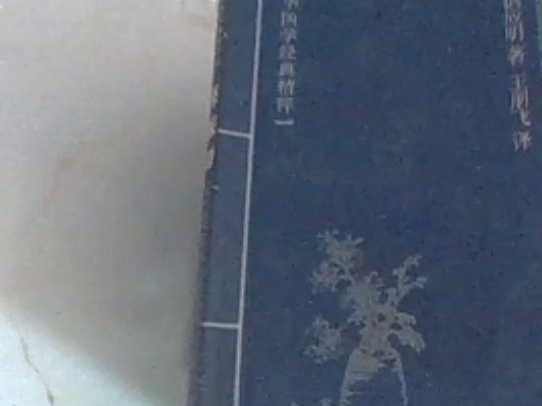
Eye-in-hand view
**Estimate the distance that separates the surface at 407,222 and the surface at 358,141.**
2.4 centimetres

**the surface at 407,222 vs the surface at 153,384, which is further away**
the surface at 153,384

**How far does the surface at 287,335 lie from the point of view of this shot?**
18.6 centimetres

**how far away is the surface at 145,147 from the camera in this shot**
29.1 centimetres

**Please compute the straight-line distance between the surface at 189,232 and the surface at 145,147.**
3.4 centimetres

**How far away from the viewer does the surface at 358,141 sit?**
19.6 centimetres

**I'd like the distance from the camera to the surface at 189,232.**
29.1 centimetres

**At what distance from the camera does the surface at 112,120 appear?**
28.7 centimetres

